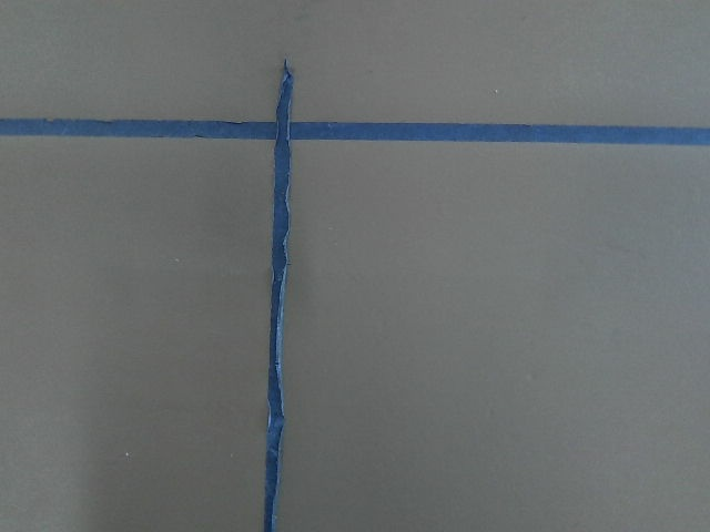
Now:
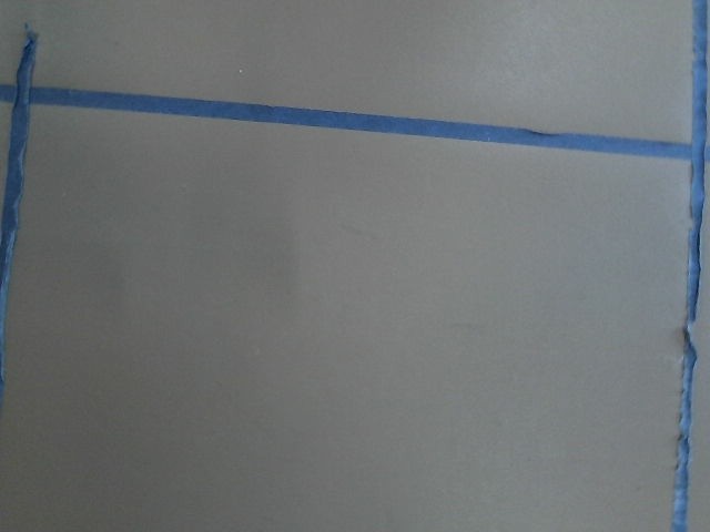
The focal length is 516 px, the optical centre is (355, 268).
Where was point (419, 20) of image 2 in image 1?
[678, 23]
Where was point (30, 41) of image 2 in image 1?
[288, 76]
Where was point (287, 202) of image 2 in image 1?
[551, 223]
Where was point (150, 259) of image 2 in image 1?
[417, 289]
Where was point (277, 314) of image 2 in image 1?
[547, 338]
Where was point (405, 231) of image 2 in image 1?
[675, 246]
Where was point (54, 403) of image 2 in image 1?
[333, 435]
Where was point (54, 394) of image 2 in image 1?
[333, 425]
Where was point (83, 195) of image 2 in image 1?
[349, 228]
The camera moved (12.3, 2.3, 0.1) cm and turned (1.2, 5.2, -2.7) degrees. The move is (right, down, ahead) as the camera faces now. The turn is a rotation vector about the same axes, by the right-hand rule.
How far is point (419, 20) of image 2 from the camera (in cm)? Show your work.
In image 1: (678, 23)
Lens distortion: small
Corrected for the turn = (678, 23) rotated by (-1.2, -5.2, 2.7) degrees = (624, 62)
Parallax in x = 624 - 419 = 205 px
Pixels from centre = 624 - 355 = 269 px
Depth = (focal length * move right - pixels from centre * move ahead) / parallax = (516 * 12.3 - 269 * 0.1) / 205 = (6346.8 - 26.9) / 205 = 6319.9 / 205 = 30.8 cm
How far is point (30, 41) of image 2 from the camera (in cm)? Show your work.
In image 1: (288, 76)
Lens distortion: small
Corrected for the turn = (288, 76) rotated by (-1.2, -5.2, 2.7) degrees = (249, 81)
Parallax in x = 249 - 30 = 219 px
Pixels from centre = 249 - 355 = -106 px
Depth = (focal length * move right - pixels from centre * move ahead) / parallax = (516 * 12.3 - (-106) * 0.1) / 219 = (6346.8 - (-10.6)) / 219 = 6357.4 / 219 = 29.0 cm
